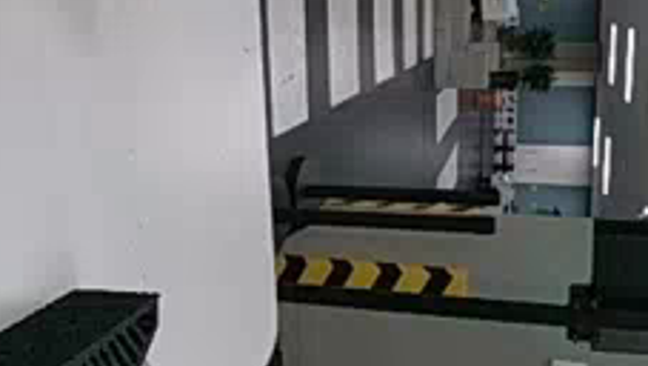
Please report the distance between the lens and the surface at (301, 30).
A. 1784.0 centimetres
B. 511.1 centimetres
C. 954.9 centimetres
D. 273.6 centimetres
D
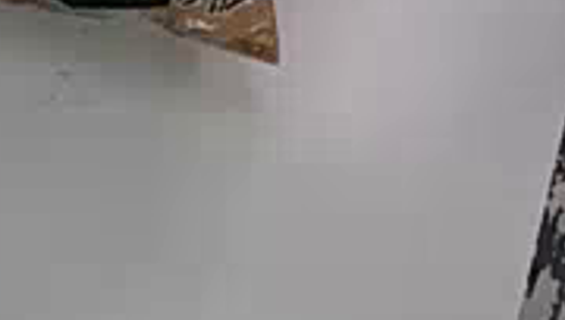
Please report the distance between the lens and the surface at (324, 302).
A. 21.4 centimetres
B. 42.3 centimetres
B
